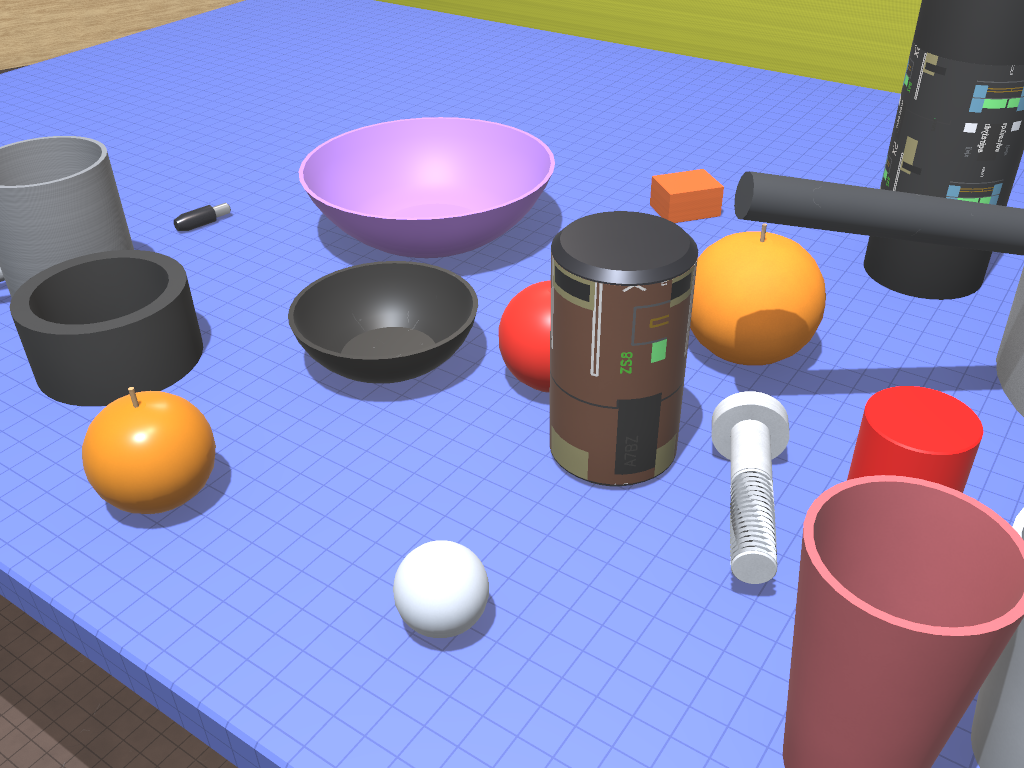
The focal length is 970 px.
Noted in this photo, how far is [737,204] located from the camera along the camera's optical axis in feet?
1.461

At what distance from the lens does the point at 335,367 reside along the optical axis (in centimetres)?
52.6

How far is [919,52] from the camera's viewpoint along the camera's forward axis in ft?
1.844

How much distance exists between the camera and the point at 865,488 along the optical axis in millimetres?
315

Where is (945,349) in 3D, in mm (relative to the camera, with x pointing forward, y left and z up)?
(575, -258, 21)

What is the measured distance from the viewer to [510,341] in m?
0.520

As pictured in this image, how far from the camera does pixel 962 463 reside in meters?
0.382

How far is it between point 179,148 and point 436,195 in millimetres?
262

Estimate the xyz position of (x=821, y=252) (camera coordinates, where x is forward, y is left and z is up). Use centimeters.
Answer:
(67.6, -21.6, 9.2)

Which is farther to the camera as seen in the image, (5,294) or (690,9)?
(690,9)

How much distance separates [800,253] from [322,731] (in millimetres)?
349

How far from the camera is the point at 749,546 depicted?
1.339 ft

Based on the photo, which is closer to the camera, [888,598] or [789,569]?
[888,598]

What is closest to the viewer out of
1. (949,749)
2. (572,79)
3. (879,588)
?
(879,588)

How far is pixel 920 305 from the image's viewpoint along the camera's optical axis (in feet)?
2.022

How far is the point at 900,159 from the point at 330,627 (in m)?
0.439

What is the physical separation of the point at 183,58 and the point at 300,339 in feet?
2.206
